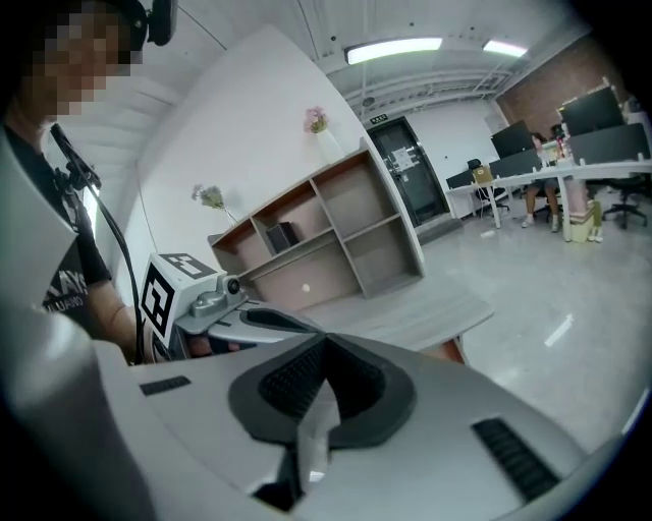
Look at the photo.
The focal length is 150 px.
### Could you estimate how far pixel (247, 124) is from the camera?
65.4 cm

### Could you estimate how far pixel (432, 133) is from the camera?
240.4 cm

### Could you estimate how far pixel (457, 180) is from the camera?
215.2 cm

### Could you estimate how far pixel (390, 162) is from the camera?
294.2 cm

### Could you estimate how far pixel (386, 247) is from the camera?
68.2 cm

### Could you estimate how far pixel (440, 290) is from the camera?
44.5 cm

